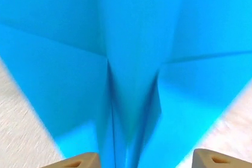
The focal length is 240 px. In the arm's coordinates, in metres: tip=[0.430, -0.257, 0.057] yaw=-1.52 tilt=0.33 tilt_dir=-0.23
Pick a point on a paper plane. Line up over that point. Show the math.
Paper plane: pixel (127, 40)
Going straight down, the gripper lands at: (140, 138)
Error right in the image ≈ -0.006 m
Error up in the image ≈ 0.048 m
Image right, in the arm's axes = (cos(yaw), sin(yaw)) = (cos(-1.52), sin(-1.52)) = (0.051, -0.999)
Image up, in the arm's axes = (-sin(yaw), cos(yaw)) = (0.999, 0.051)
Move = error right · image right + error up · image up = -0.006 · (0.051, -0.999) + 0.048 · (0.999, 0.051) = (0.048, 0.008) m
New position = tip + move = (0.430, -0.257) + (0.048, 0.008) = (0.478, -0.249) m
Length of the move = √(0.048² + 0.008²) = 0.049 m
Already lined up (within 0.02 m)? 0.049 ≥ 0.02, so no
